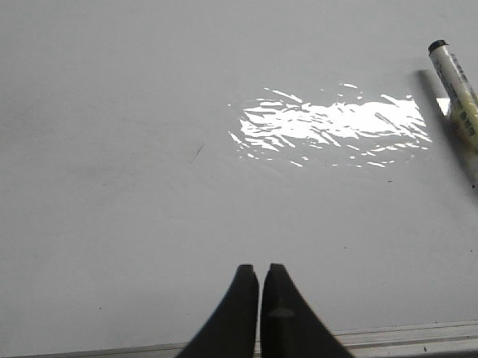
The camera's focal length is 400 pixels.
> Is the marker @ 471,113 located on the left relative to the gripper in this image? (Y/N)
N.
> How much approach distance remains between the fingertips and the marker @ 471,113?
18.9 cm.
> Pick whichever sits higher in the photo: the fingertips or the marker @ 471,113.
The marker @ 471,113.
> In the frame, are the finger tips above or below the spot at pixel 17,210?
Below.
